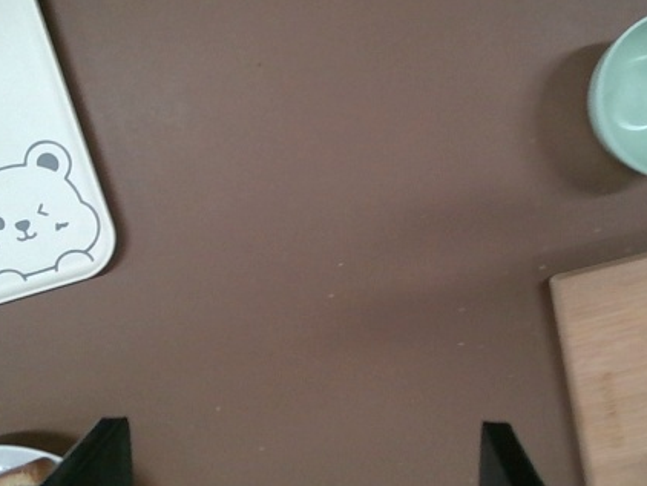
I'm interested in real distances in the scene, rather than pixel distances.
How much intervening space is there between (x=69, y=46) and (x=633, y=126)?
1.466 feet

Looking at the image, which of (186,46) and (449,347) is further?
(449,347)

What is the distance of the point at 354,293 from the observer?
0.490 m

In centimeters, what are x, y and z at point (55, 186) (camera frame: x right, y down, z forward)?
(-21.1, -4.5, 47.5)

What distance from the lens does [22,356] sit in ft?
1.644

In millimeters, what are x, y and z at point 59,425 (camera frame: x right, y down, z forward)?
(-220, 152, 510)

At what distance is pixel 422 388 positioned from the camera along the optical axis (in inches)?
19.72

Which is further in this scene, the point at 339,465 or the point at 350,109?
the point at 339,465

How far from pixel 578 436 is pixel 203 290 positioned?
1.114ft

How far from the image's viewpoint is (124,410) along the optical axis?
0.507 metres

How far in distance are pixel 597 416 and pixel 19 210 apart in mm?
500

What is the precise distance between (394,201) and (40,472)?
34.3 centimetres

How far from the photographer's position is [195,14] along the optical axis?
0.458 meters

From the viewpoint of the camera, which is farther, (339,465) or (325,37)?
(339,465)

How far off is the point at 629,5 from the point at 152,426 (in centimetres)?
52.0

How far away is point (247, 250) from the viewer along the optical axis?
1.593 feet

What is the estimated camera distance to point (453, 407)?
503 mm

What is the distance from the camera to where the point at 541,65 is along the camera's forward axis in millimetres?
459

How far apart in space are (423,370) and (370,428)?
68 millimetres

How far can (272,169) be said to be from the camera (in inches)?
18.72

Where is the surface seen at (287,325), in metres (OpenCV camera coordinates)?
(-0.029, 0.068, 0.495)
